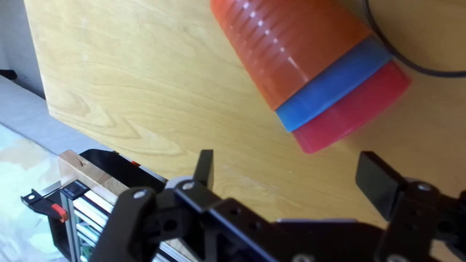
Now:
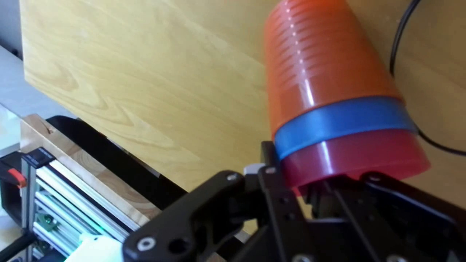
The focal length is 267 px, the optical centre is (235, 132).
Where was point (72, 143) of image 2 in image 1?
[103, 172]
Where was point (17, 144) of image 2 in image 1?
[58, 182]
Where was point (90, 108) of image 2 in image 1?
[103, 129]
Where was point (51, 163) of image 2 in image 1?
[85, 194]
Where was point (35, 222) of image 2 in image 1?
[81, 255]
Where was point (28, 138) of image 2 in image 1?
[67, 174]
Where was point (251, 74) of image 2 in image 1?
[234, 55]
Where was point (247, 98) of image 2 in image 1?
[236, 81]
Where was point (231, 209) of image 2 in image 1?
on the gripper
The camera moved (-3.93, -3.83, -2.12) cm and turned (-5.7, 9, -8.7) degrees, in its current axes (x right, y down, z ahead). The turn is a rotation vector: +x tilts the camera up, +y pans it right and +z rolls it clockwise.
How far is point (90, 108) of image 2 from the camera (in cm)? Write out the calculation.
In image 1: (103, 129)
Lens distortion: small
With the camera's turn undone = (103, 129) rotated by (5.7, -9, 8.7) degrees = (49, 75)
Shift in x = 49 - 90 = -41 px
Pixels from centre = 49 - 235 = -186 px
Depth = (focal length * move right - pixels from centre * move ahead) / shift = (267 * (-3.93) - (-186) * (-2.12)) / (-41) = (-1049.31 - 394.32) / (-41) = -1443.63 / (-41) = 35.2 cm
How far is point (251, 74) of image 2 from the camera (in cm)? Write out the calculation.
In image 1: (234, 55)
Lens distortion: small
With the camera's turn undone = (234, 55) rotated by (5.7, -9, 8.7) degrees = (205, 22)
Shift in y = 22 - 74 = -52 px
Pixels from centre = 22 - 132 = -110 px
Depth = (focal length * move down - pixels from centre * move ahead) / shift = (267 * (-3.83) - (-110) * (-2.12)) / (-52) = (-1022.61 - 233.2) / (-52) = -1255.81 / (-52) = 24.2 cm
